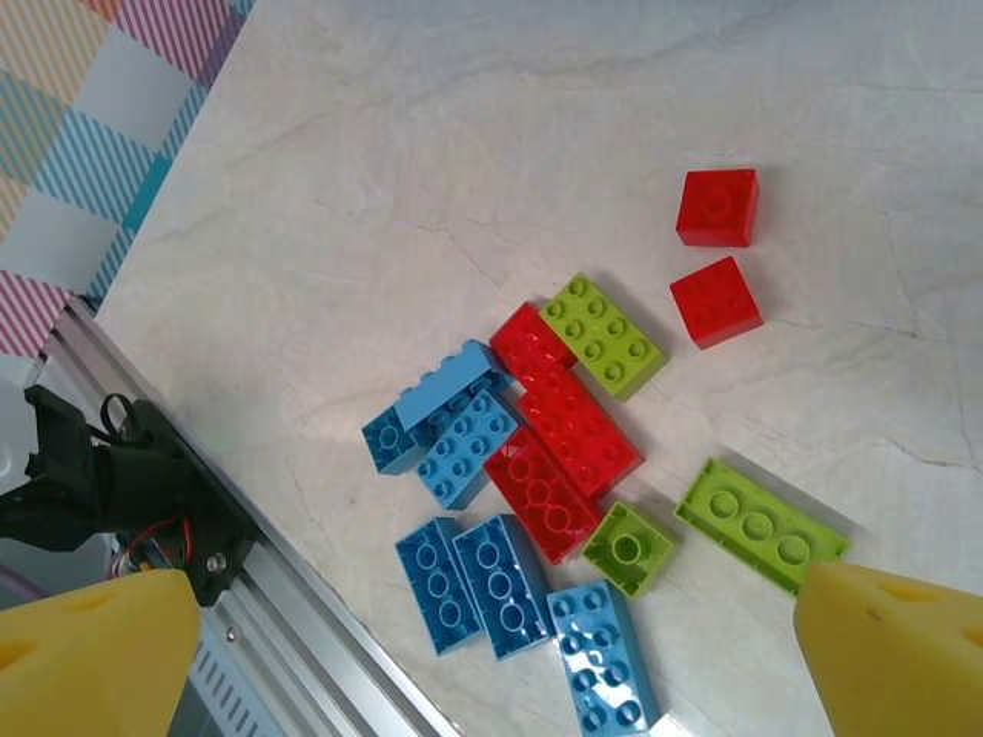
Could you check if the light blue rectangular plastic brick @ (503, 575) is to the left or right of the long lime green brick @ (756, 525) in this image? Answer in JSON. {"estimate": "left"}
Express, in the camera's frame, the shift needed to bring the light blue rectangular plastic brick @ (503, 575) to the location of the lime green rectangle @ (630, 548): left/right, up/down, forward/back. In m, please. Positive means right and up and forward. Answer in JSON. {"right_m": 0.059, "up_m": 0.019, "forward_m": -0.020}
